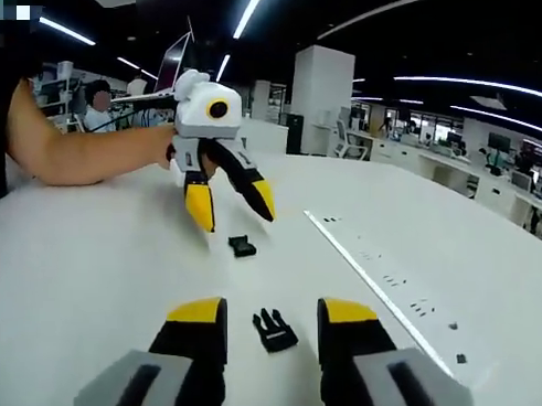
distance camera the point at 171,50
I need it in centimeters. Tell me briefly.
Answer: I'd say 77.7cm.
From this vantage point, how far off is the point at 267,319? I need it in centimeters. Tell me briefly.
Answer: 14.0cm.
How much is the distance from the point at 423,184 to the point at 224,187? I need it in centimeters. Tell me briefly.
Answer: Somewhere around 56.0cm.
